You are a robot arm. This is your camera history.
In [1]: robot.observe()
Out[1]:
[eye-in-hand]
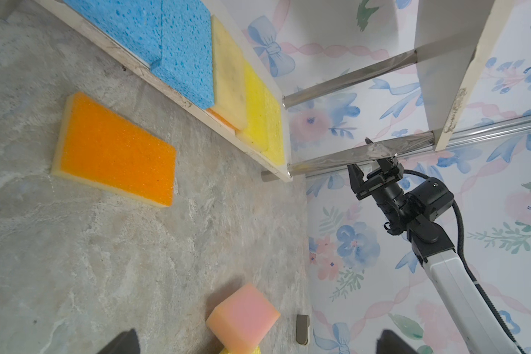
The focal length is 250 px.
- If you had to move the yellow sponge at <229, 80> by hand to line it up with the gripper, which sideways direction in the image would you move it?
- right
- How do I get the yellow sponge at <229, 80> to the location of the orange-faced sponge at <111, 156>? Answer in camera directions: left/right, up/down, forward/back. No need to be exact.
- left by 102 millimeters; down by 105 millimeters; back by 84 millimeters
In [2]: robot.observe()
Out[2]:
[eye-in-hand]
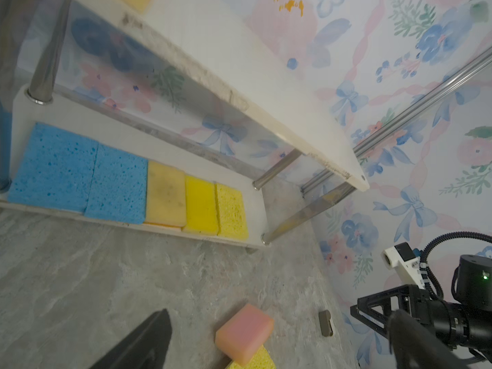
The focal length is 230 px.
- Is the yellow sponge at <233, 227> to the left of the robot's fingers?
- yes
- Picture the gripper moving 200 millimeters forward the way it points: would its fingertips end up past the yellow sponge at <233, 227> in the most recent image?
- no
